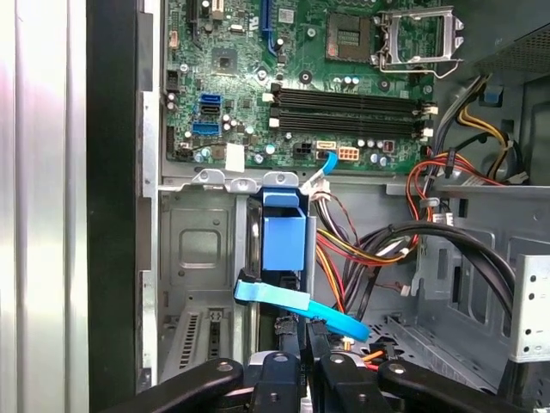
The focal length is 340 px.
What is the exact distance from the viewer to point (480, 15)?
0.279 meters

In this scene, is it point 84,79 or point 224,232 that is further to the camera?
point 224,232

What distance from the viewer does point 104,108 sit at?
0.449 ft

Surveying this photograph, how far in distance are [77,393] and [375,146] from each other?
36.4 cm

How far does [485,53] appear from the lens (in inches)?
10.83

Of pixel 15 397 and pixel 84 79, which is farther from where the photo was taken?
pixel 15 397

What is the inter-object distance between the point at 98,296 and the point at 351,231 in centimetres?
24.6

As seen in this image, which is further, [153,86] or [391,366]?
[153,86]

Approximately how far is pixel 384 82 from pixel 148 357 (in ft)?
0.978

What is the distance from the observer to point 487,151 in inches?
13.83

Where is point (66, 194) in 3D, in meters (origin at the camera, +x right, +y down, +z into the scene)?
(-0.186, -0.014, 0.301)

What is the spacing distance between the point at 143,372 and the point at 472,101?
1.118 ft

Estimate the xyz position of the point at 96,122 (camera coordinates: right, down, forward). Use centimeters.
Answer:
(-7.2, -3.6, 13.7)

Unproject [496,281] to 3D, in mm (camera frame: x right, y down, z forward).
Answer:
(149, 48, 226)

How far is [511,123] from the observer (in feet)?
1.156

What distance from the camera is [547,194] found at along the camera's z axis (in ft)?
0.672

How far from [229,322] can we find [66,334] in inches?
6.11

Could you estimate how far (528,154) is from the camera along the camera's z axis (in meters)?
0.345

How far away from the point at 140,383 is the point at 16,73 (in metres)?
0.288

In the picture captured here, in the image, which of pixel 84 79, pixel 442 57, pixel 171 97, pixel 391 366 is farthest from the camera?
pixel 442 57

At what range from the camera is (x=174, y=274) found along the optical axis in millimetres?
317

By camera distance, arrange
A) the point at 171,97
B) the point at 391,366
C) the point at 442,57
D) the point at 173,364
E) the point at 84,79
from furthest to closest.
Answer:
the point at 442,57, the point at 171,97, the point at 173,364, the point at 84,79, the point at 391,366

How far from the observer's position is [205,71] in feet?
0.967
